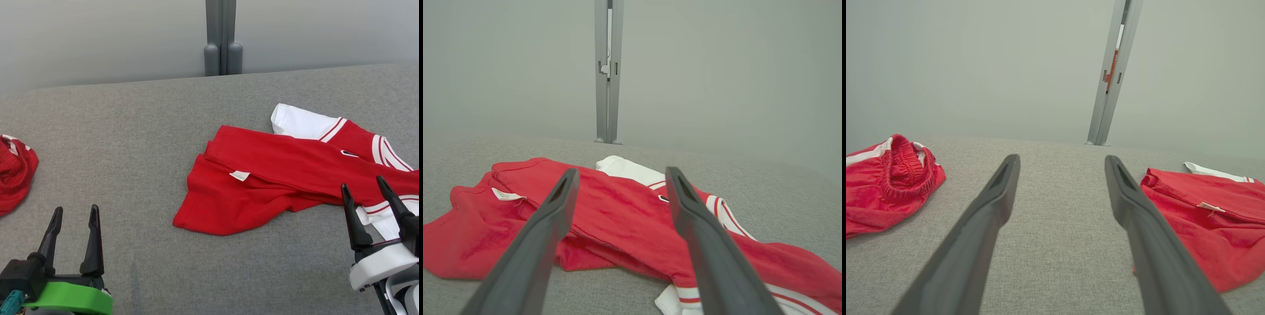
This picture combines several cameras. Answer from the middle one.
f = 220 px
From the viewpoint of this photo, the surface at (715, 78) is 65.5 centimeters away.
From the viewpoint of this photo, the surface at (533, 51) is 66.5 centimeters away.
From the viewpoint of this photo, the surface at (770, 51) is 60.7 centimeters away.
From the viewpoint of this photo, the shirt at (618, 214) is 23.8 centimeters away.
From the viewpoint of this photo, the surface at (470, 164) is 35.0 centimeters away.
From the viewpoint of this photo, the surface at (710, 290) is 6.4 centimeters away.
